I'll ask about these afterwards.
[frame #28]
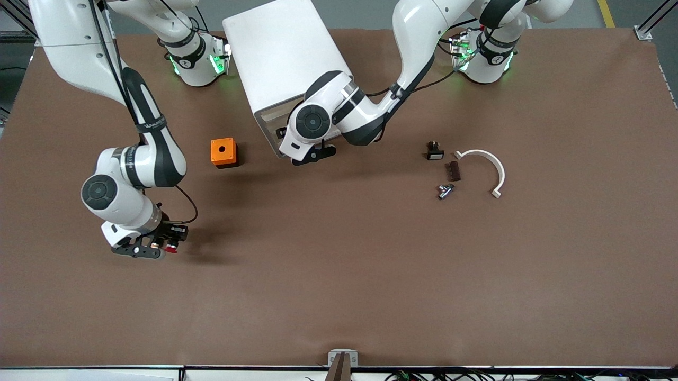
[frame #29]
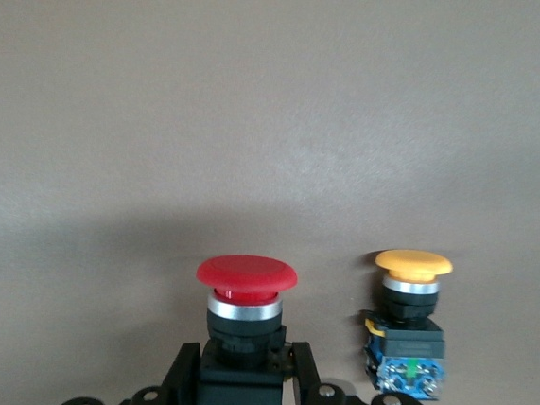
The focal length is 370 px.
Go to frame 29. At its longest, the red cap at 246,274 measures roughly 4 cm.
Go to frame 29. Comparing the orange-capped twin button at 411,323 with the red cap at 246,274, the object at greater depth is the orange-capped twin button.
